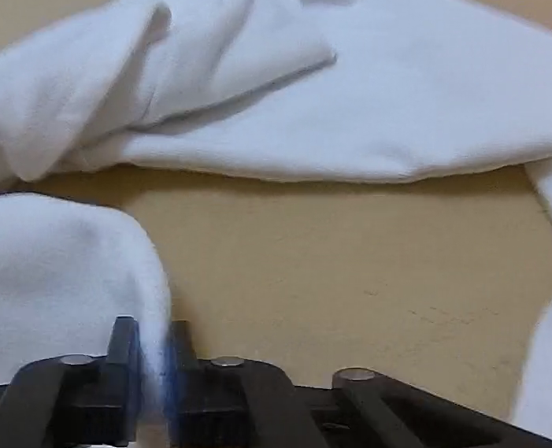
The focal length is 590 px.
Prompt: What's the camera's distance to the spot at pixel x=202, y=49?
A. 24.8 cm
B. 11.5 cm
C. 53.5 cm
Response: A. 24.8 cm

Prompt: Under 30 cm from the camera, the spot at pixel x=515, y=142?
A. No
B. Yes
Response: B. Yes

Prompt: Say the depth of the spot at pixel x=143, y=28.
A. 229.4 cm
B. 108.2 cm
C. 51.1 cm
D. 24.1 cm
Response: D. 24.1 cm

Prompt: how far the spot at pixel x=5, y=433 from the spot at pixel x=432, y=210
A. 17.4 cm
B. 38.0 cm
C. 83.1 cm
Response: A. 17.4 cm

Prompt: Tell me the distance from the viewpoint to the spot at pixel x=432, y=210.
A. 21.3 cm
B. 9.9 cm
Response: A. 21.3 cm

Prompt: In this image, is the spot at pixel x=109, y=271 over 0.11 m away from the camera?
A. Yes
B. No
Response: A. Yes

